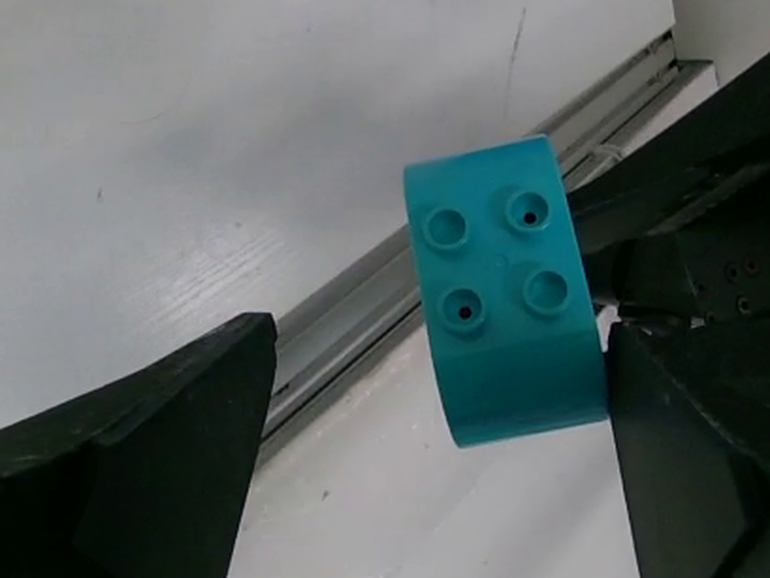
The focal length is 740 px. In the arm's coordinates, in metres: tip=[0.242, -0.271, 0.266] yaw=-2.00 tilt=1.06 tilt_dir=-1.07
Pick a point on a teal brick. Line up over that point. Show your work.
Teal brick: at (499, 287)
Going straight down, the gripper lands at: (434, 334)
Offset right in the image ~ 0.003 m
Offset up in the image ~ 0.010 m
Image right, in the arm's axes = (cos(yaw), sin(yaw)) = (cos(-2.00), sin(-2.00)) = (-0.416, -0.909)
Image up, in the arm's axes = (-sin(yaw), cos(yaw)) = (0.909, -0.416)
Move = offset right * image right + offset up * image up = 0.003 * (-0.416, -0.909) + 0.010 * (0.909, -0.416) = (0.008, -0.007) m
Target = tip + move = (0.242, -0.271) + (0.008, -0.007) = (0.250, -0.278) m
Distance to move = sqrt(0.008**2 + (-0.007)**2) = 0.011 m
Lined up before the move (within 0.02 m)? 0.011 < 0.02, so yes
